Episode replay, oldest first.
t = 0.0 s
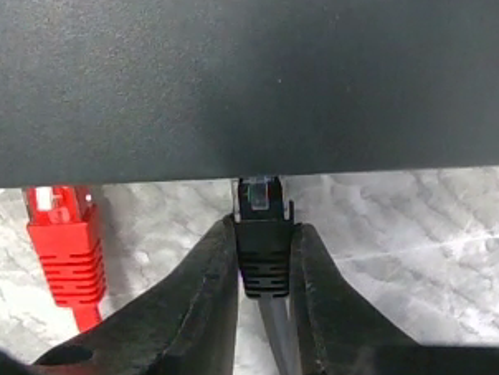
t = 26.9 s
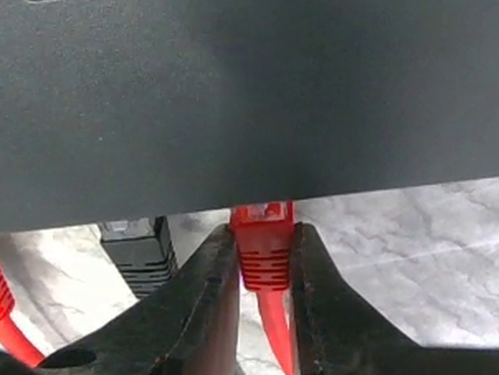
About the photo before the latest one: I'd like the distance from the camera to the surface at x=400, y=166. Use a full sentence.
Looking through the camera, the surface at x=400, y=166 is about 11.9 cm away.

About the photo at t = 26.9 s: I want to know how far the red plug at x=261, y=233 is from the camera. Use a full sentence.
Along the camera's viewing axis, the red plug at x=261, y=233 is 13.6 cm out.

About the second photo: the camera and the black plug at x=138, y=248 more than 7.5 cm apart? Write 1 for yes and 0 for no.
1

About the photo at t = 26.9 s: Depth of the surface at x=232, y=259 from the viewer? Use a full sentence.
The camera sees the surface at x=232, y=259 at a depth of 12.6 cm.

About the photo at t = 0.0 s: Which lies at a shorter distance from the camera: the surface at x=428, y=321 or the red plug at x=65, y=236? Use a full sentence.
For the surface at x=428, y=321 versus the red plug at x=65, y=236, closer to the camera is the red plug at x=65, y=236.

